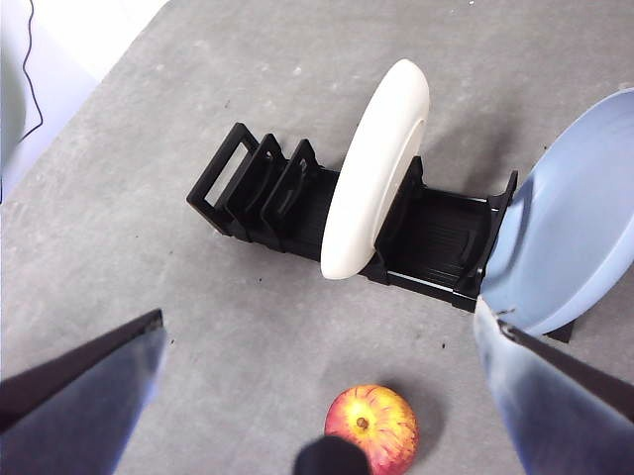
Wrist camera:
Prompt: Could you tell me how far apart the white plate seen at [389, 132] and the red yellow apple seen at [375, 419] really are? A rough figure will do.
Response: 21cm

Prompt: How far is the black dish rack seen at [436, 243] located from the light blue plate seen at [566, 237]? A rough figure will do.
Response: 14cm

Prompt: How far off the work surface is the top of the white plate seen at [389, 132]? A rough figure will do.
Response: 20cm

